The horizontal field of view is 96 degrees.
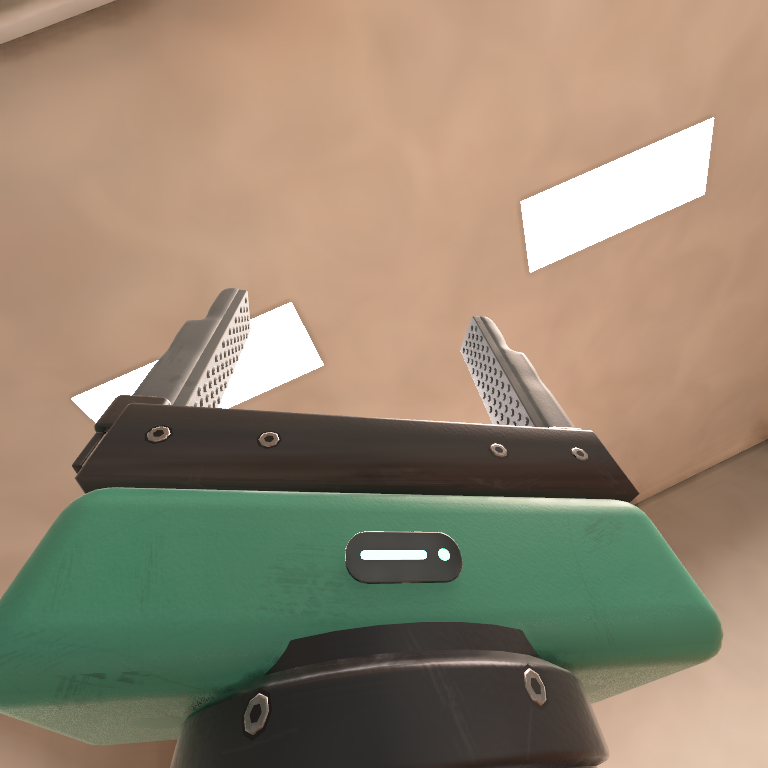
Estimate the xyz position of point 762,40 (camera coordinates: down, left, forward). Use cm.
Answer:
(-134.1, -147.7, 135.2)

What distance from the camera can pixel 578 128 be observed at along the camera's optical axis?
4.357 feet

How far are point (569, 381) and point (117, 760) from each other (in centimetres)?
333.9

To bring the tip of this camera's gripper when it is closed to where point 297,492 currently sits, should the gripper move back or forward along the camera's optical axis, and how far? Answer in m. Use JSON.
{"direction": "back", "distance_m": 0.098}

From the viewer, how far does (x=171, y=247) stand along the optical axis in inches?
46.17

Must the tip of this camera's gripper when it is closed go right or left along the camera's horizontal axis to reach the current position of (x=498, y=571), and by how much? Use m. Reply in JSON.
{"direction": "right", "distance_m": 0.028}

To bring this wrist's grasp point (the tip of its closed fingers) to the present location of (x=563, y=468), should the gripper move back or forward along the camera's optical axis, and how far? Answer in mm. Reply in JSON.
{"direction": "back", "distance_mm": 84}

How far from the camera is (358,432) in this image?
76 mm

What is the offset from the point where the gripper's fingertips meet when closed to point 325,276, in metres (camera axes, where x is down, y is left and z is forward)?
(-0.386, 0.216, 1.177)

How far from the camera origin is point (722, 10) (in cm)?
127.0

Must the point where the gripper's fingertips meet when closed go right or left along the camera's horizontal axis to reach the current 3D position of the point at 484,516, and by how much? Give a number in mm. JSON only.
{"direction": "right", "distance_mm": 28}

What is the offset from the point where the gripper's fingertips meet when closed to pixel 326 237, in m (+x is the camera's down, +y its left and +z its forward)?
(-0.512, 0.202, 1.116)

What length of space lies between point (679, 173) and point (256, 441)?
2.15m

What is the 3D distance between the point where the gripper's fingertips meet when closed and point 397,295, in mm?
1328

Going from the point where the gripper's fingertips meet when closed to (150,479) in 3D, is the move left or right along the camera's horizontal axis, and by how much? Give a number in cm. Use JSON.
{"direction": "left", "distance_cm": 3.1}

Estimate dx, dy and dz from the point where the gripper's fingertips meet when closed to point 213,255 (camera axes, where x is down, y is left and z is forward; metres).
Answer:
(-0.421, 0.587, 1.052)

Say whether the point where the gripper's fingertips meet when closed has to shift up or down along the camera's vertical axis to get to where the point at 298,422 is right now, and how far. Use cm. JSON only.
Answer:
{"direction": "down", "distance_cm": 3.7}

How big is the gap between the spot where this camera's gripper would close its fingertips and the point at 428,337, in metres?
1.43

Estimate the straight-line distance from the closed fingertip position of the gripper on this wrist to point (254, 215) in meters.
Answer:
1.25

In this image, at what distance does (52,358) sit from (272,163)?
3.393ft
